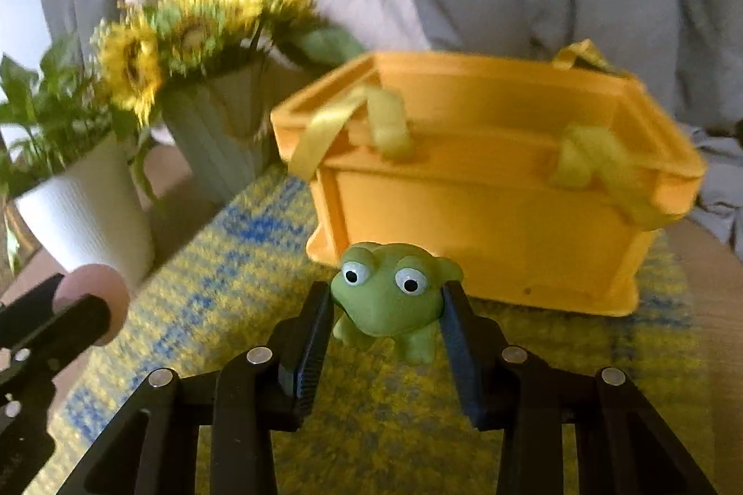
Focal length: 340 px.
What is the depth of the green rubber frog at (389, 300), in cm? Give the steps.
True size ≈ 3.3 cm
Opposite edges: (375, 340), (410, 244)
Apparent size = sqrt((410 - 375)^2 + (340 - 244)^2) = 102 px
Depth = focal length * true size / apparent size = 340 * 3.3 / 102 = 11.0 cm
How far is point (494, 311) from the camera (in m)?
0.245
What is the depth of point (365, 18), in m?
0.390
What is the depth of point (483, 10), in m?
0.312
